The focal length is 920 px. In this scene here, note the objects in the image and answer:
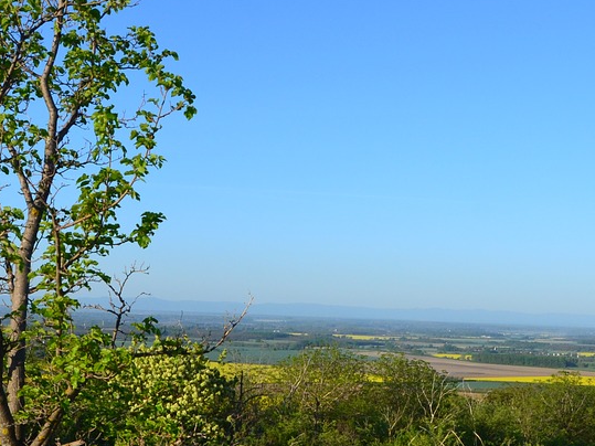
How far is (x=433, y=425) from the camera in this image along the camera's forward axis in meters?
12.7

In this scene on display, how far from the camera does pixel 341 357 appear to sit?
48.3 ft

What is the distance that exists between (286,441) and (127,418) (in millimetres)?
4572

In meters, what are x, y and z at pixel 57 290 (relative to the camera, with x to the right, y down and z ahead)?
(-2.00, 0.58, 7.93)

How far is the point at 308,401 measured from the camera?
13.6 metres

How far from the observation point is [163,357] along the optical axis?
998 centimetres

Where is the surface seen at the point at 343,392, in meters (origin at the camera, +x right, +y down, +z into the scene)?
(0.71, 2.60, 13.95)

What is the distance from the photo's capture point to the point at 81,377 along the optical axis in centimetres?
762

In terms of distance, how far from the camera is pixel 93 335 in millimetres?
7893

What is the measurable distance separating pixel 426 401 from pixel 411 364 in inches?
29.2

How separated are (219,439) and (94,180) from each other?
3.20 m

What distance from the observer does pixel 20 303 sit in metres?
8.45

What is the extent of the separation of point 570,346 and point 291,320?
2047 cm

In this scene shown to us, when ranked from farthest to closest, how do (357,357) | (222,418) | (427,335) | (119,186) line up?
(427,335) → (357,357) → (222,418) → (119,186)

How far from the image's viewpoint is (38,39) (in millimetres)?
8602

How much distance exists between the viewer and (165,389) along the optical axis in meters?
9.68

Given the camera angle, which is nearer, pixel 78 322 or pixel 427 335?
pixel 78 322

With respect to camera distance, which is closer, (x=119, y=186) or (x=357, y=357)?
(x=119, y=186)

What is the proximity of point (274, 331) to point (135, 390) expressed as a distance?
1190 inches

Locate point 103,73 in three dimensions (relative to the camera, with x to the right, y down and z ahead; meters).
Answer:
(-1.72, -1.32, 8.58)

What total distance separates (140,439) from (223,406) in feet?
14.2

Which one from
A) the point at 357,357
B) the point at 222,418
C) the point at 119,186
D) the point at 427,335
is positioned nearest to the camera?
the point at 119,186

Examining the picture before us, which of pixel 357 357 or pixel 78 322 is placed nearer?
pixel 78 322
